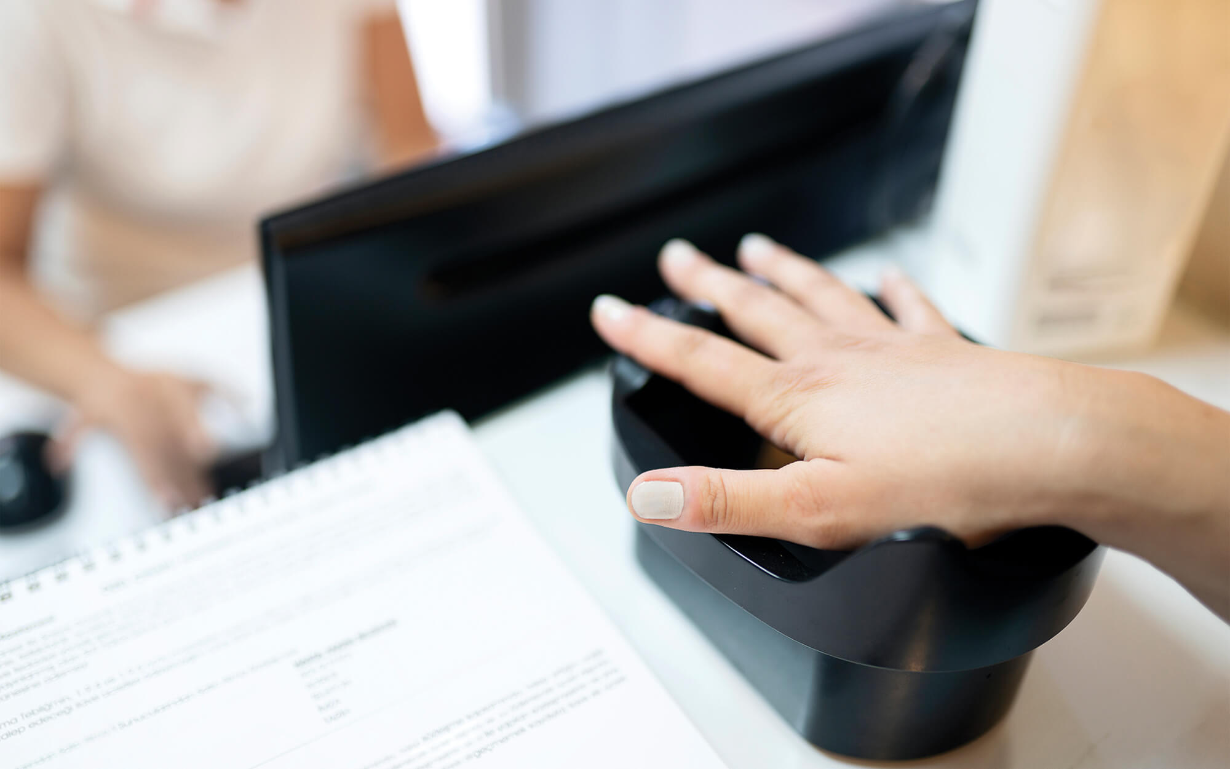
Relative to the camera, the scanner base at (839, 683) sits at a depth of 365 mm.
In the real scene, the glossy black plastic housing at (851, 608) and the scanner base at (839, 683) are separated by 39 mm, point to point.
